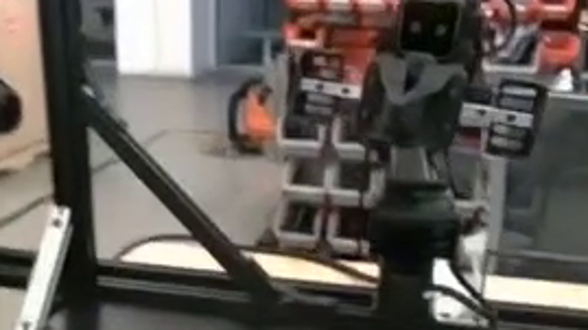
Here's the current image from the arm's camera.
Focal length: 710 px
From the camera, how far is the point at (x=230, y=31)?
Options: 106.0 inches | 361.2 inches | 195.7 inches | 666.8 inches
195.7 inches
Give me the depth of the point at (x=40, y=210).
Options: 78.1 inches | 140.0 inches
140.0 inches
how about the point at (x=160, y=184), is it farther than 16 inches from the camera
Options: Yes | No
Yes
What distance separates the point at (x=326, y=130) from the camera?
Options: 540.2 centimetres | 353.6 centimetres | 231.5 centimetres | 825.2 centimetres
231.5 centimetres
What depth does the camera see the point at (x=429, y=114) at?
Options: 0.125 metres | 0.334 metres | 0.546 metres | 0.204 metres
0.546 metres
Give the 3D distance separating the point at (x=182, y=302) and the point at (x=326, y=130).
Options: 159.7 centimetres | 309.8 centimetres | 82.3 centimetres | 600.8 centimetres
159.7 centimetres
